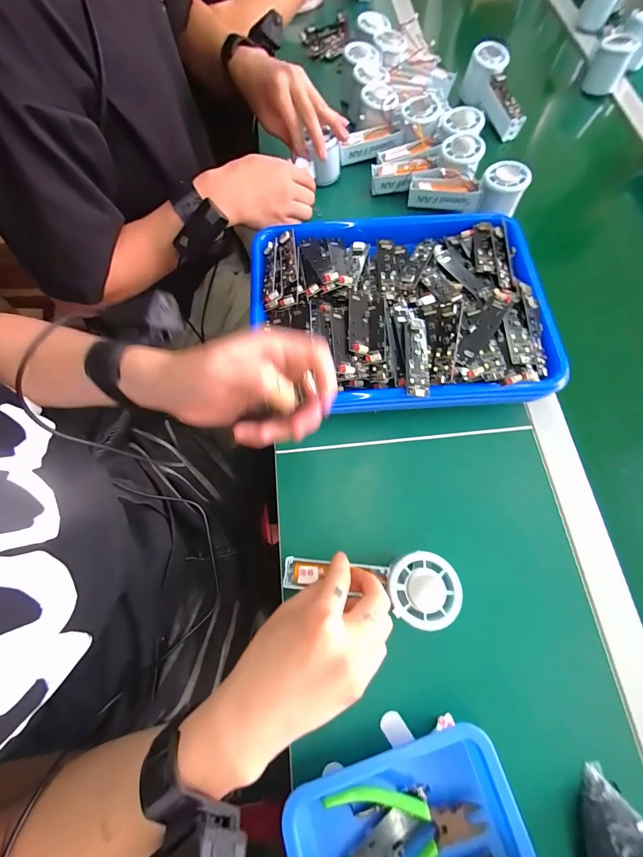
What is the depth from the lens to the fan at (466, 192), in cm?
45.7
